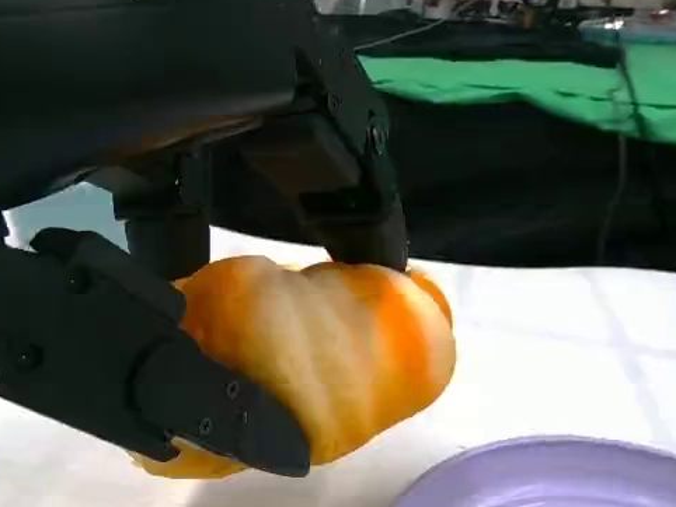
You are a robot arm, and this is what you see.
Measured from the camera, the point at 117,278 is 8.5 cm away.
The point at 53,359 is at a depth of 7.7 cm.
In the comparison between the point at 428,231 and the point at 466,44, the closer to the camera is the point at 428,231.
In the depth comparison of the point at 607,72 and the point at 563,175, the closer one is the point at 563,175.
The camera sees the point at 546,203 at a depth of 59.5 cm.
